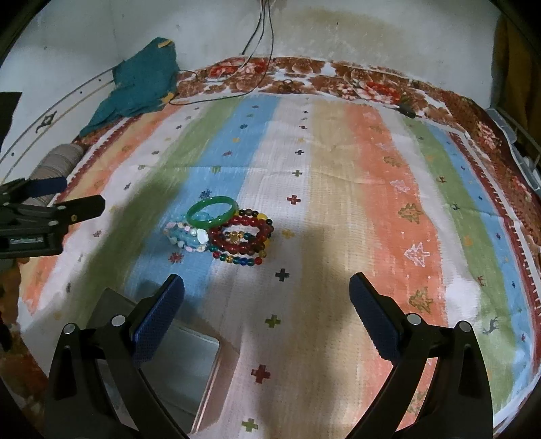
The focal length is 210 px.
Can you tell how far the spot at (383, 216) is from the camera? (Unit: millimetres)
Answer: I'd say 276 millimetres.
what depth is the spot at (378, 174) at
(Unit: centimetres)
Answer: The depth is 33 centimetres.
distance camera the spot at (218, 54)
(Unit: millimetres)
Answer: The depth is 747 millimetres.
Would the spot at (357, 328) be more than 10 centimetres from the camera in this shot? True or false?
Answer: true
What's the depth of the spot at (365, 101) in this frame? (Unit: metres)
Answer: 0.56 metres, roughly.
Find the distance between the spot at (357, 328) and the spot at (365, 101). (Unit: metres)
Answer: I get 0.68 metres.
